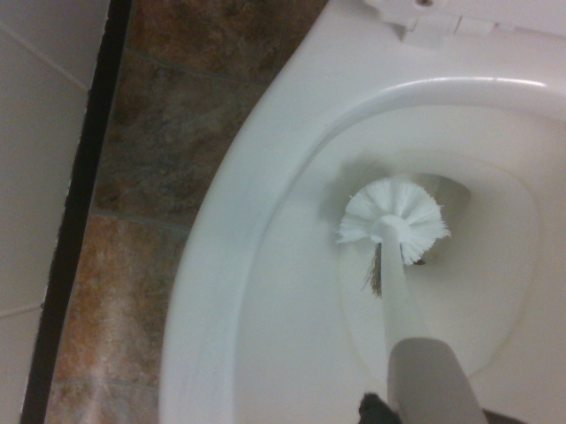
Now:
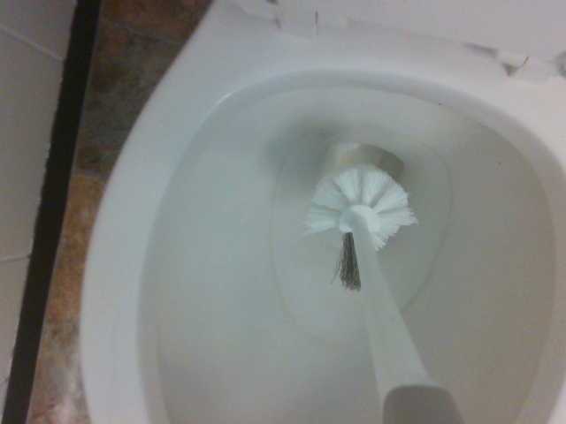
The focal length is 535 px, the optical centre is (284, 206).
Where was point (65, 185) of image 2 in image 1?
[80, 226]
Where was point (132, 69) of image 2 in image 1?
[156, 101]
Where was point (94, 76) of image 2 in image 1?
[115, 108]
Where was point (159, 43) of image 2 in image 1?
[186, 74]
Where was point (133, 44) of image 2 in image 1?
[158, 75]
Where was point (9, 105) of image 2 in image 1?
[26, 138]
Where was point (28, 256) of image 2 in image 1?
[41, 306]
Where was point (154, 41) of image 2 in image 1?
[181, 72]
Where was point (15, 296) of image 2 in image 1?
[23, 352]
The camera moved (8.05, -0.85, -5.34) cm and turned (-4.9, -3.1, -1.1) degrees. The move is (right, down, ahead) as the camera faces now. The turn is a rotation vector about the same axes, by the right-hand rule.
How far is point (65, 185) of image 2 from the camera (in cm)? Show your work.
Match in image 1: (80, 226)
Lens distortion: small
Without the rotation = (80, 226) rotated by (4.9, 3.1, 1.1) degrees = (112, 177)
Shift in x = 112 - 65 = 47 px
Pixels from centre = 112 - 284 = -172 px
Depth = (focal length × move right - pixels from centre × move ahead) / shift = (535 × 8.05 - (-172) × (-5.34)) / 47 = (4306.75 - 918.48) / 47 = 3388.27 / 47 = 72.1 cm
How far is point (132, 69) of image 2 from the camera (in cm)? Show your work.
Match in image 1: (156, 101)
Lens distortion: small
Without the rotation = (156, 101) rotated by (4.9, 3.1, 1.1) degrees = (186, 52)
Shift in x = 186 - 132 = 54 px
Pixels from centre = 186 - 284 = -98 px
Depth = (focal length × move right - pixels from centre × move ahead) / shift = (535 × 8.05 - (-98) × (-5.34)) / 54 = (4306.75 - 523.32) / 54 = 3783.43 / 54 = 70.1 cm
